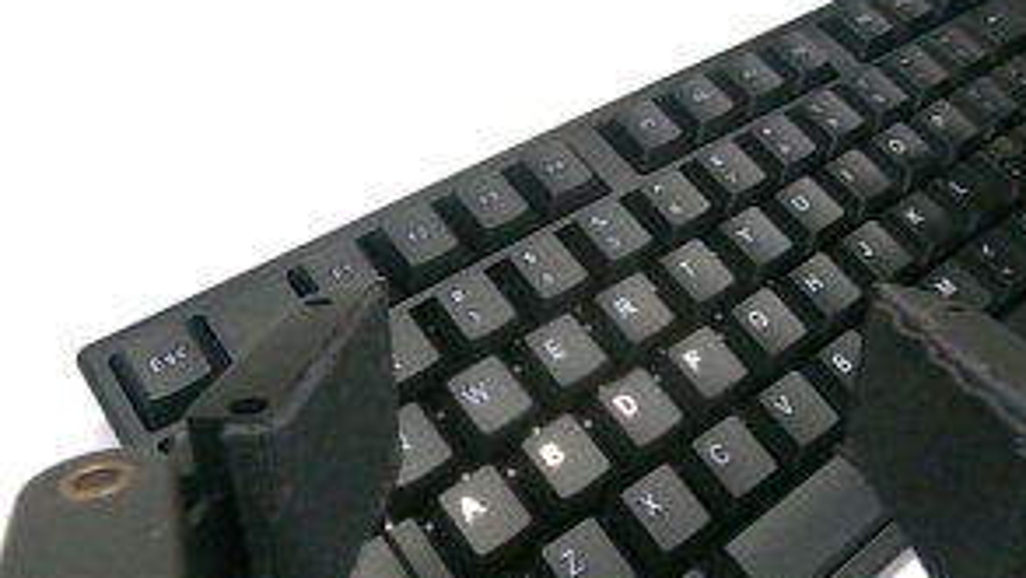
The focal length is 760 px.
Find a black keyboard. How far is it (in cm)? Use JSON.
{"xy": [978, 148], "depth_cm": 20.9}
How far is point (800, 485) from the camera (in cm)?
15.5
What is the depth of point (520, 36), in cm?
23.3
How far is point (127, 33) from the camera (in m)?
0.212
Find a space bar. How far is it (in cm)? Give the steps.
Location: (807, 534)
Edge pixels: (771, 508), (825, 573)
Size in pixels = √((825 - 771)² + (573 - 508)²) = 85 px
True size ≈ 1.6 cm
Distance from the camera = focal length × true size / size in pixels = 760 × 1.6 / 85 = 14.3 cm
